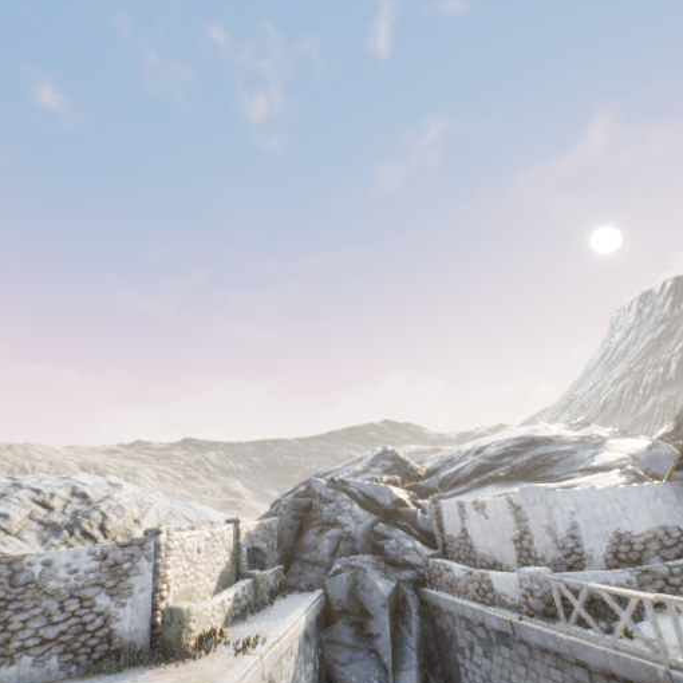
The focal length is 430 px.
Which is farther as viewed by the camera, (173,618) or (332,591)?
(332,591)

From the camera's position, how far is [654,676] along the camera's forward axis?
8.55 m

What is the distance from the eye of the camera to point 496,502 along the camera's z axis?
48.8ft

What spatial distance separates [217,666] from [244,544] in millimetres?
7986

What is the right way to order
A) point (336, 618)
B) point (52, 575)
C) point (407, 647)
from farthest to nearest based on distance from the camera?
point (336, 618) → point (407, 647) → point (52, 575)

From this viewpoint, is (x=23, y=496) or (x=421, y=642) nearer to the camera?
(x=421, y=642)

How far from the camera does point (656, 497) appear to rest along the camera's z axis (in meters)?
13.6

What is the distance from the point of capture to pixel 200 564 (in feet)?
49.9

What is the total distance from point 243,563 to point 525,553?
1108 centimetres

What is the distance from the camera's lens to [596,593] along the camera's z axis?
1203 cm

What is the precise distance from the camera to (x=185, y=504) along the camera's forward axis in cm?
2841

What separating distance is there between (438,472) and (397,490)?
9.01 metres

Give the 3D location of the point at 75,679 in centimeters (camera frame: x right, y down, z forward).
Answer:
(-665, 840, 1083)

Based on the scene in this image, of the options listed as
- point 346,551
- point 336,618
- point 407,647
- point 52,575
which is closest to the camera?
point 52,575

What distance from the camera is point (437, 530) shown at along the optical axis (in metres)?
18.4

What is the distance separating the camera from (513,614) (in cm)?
1267

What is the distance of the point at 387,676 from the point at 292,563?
277 inches

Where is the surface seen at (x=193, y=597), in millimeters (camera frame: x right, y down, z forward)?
(-4950, 8474, 14455)

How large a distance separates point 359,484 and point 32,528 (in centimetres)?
1464

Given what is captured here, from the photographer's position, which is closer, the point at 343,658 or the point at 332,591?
the point at 343,658

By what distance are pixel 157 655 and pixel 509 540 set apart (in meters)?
10.7

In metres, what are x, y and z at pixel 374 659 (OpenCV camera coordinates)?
(1.09, 11.25, 15.96)

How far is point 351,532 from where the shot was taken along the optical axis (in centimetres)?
1948
